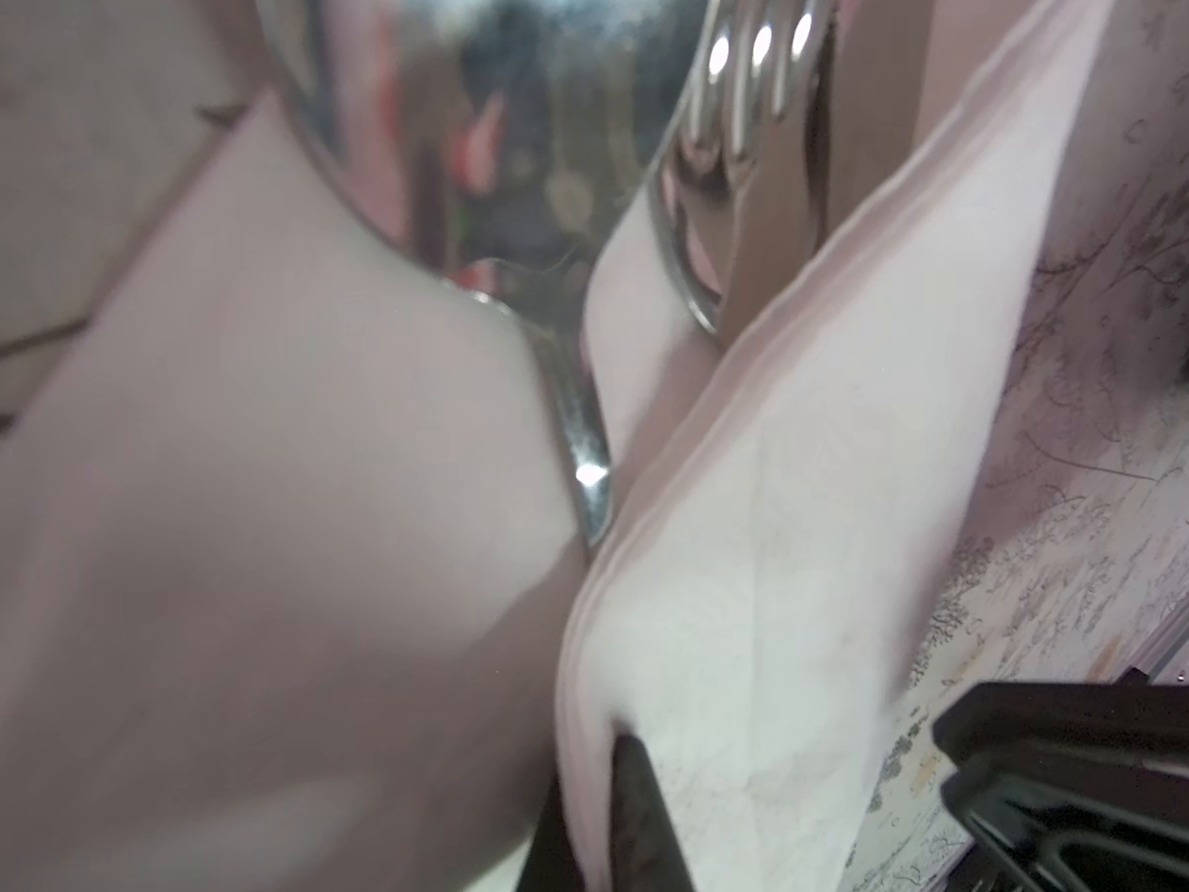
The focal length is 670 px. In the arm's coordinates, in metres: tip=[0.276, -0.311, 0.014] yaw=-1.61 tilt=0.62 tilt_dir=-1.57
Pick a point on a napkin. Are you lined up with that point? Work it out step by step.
Napkin: pixel (179, 723)
Where the gripper would land if lowered vertically: (579, 748)
Gap right in the image: about -0.042 m
Gap up in the image: about 0.035 m
Image right, in the arm's axes = (cos(yaw), sin(yaw)) = (cos(-1.61), sin(-1.61)) = (-0.039, -0.999)
Image up, in the arm's axes = (-sin(yaw), cos(yaw)) = (0.999, -0.039)
Move = gap right * image right + gap up * image up = -0.042 * (-0.039, -0.999) + 0.035 * (0.999, -0.039) = (0.037, 0.041) m
New position = tip + move = (0.276, -0.311) + (0.037, 0.041) = (0.313, -0.270) m
Distance to move = sqrt(0.037^2 + 0.041^2) = 0.055 m
Lined up (within 0.02 m)? 0.055 >= 0.02, so no
